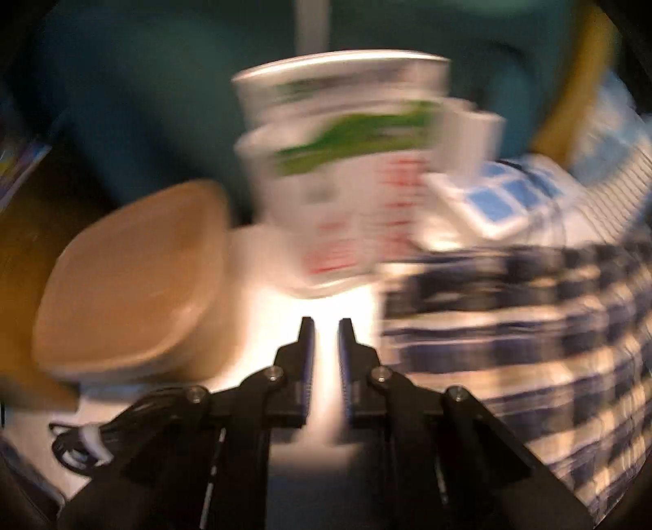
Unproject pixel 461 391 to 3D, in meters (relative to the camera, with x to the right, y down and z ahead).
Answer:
(0.043, 0.040, 0.063)

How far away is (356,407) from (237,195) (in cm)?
18.8

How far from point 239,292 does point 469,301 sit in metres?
0.124

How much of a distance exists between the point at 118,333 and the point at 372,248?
18.8 centimetres

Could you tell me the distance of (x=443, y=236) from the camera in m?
0.143

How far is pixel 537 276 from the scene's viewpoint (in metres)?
0.104

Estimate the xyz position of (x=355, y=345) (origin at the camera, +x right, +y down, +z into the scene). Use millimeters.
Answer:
(13, 32, 94)

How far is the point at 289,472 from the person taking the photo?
0.081m

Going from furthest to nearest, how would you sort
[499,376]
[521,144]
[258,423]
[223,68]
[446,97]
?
[521,144], [446,97], [223,68], [499,376], [258,423]

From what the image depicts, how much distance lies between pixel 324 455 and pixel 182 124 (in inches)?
8.76

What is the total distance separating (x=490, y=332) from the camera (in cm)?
9.8

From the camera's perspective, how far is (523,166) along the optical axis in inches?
6.05

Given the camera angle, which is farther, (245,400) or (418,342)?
(418,342)

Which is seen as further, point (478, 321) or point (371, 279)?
point (371, 279)

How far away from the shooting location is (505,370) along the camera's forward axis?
0.088m

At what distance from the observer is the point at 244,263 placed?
15.3cm

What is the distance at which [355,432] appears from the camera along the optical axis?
3.59 inches

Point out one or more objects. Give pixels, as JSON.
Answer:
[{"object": "tan lidded dish", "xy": [130, 285]}, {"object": "white printed carton", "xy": [342, 171]}]
